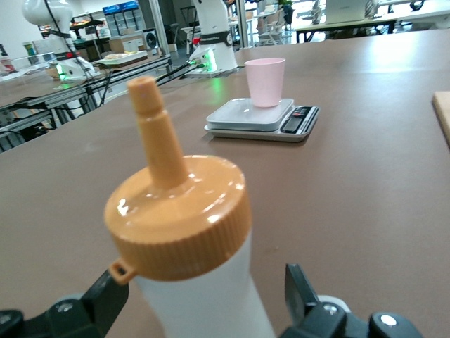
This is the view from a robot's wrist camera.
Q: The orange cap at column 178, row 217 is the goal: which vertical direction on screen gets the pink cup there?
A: Down.
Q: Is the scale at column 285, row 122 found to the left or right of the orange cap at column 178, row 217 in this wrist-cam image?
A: Right.
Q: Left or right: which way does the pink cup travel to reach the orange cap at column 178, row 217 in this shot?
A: Left.
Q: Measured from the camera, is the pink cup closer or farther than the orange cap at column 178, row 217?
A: Farther.
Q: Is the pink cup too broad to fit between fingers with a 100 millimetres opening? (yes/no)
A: No.
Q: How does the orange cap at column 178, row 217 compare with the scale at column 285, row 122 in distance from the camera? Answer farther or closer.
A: Closer.
